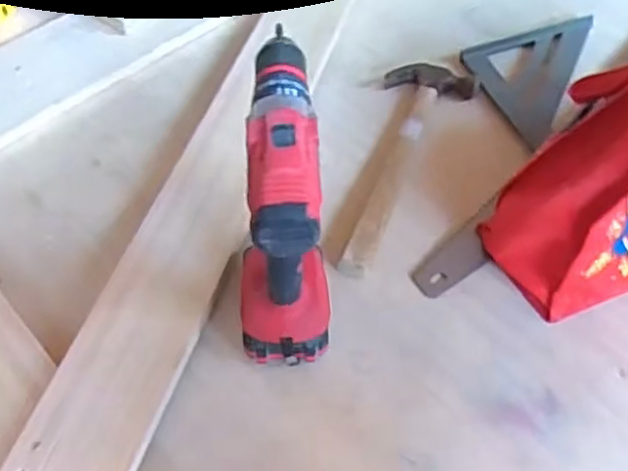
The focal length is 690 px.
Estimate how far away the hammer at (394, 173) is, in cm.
74.1
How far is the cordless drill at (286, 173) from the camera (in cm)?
59.1
